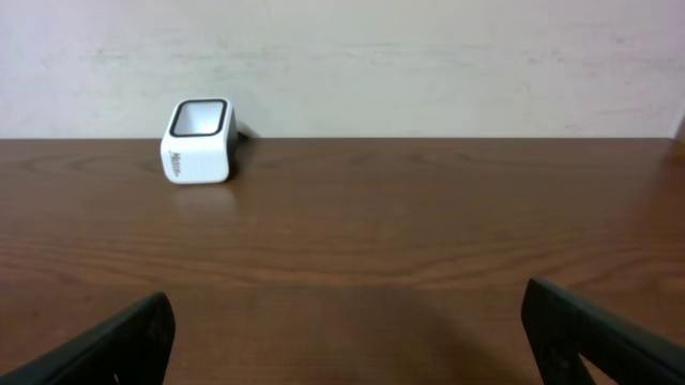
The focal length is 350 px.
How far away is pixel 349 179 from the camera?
0.485m

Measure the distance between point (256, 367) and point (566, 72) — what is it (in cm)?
59.6

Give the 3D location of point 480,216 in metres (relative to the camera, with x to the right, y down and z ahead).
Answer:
(0.164, 0.030, 0.403)

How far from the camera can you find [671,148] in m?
0.552

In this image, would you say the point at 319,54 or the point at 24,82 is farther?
the point at 24,82

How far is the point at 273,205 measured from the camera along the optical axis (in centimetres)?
43.3

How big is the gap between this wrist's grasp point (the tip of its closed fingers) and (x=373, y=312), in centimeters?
20.8

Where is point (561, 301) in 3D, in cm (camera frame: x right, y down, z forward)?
(5.1, 2.5, 7.9)

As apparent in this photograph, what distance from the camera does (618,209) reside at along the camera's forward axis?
1.349 ft

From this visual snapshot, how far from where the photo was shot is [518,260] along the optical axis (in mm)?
339

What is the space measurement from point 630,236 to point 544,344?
381 mm

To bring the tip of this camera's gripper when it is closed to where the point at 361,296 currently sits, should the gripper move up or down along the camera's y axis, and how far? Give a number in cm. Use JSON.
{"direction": "down", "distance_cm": 5.8}

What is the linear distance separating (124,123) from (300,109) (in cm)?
31.9

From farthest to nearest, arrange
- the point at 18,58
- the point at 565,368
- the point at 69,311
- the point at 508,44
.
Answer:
the point at 18,58
the point at 508,44
the point at 69,311
the point at 565,368

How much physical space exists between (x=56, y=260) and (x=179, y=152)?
0.176 m

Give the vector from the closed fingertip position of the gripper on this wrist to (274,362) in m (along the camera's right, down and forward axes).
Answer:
(-0.048, 0.091, 0.159)

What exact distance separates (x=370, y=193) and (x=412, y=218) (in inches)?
2.88

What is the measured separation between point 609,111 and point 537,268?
409mm

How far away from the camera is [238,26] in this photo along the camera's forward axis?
0.524m

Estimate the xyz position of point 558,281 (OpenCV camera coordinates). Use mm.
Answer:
(200, 83, 314)

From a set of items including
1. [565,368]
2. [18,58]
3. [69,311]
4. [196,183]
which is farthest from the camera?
[18,58]

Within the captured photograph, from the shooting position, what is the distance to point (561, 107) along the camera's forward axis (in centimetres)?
56.9

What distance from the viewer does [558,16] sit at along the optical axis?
1.638 ft

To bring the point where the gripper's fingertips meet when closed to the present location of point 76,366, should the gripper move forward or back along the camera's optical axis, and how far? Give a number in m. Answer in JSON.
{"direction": "back", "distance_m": 0.032}

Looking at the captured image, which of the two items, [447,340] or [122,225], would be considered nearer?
[447,340]

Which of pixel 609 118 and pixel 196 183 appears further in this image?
pixel 609 118

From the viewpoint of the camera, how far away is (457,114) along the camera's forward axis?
1.909 ft
